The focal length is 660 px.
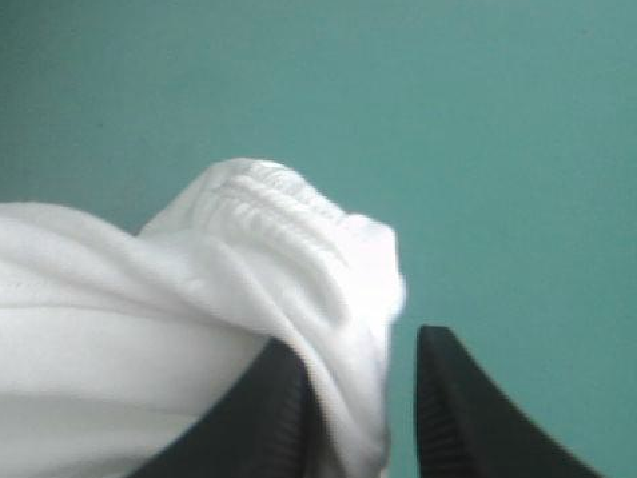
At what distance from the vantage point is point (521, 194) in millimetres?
300

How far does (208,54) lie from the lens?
0.264 metres

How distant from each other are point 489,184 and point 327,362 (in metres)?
0.201

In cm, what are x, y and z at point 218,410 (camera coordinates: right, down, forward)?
(-1.3, 2.3, 9.1)

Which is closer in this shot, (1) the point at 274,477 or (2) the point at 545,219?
(1) the point at 274,477

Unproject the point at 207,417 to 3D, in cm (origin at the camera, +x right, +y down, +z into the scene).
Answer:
(-1.4, 2.3, 8.9)

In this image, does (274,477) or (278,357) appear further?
(278,357)

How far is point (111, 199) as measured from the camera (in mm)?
248

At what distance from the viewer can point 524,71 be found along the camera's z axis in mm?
308

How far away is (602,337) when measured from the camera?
0.304 metres

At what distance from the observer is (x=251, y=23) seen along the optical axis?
0.271 meters

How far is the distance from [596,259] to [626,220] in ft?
0.091

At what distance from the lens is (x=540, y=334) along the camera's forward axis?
0.967 ft

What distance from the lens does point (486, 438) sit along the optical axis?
0.272ft

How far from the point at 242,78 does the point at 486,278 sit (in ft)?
0.446

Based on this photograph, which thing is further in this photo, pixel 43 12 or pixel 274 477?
pixel 43 12

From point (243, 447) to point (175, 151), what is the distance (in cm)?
19.1

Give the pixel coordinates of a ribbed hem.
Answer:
(278, 210)
